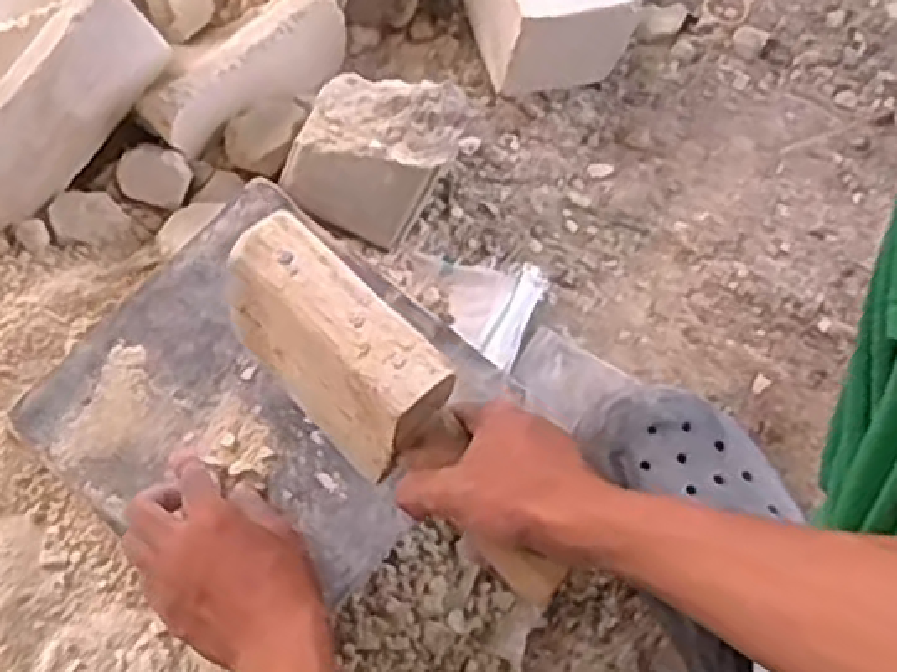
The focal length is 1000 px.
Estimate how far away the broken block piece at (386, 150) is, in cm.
75.5
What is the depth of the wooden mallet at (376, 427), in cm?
57.2
